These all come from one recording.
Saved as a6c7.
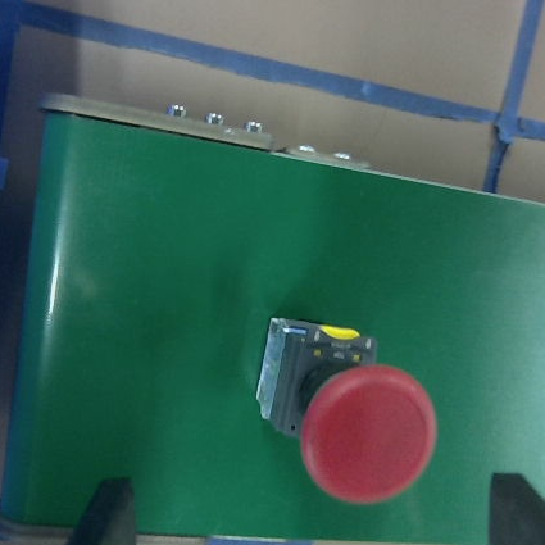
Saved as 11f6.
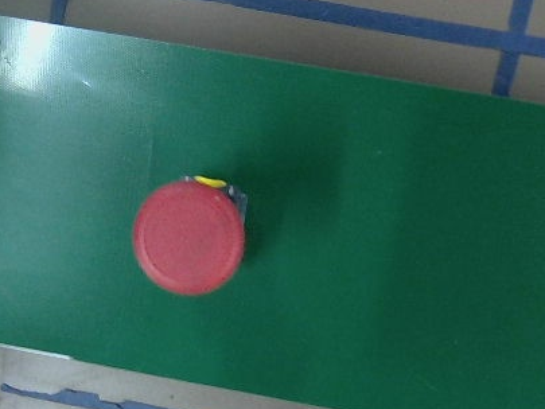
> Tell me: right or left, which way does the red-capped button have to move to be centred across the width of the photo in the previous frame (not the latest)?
left
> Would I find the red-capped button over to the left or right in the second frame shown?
left
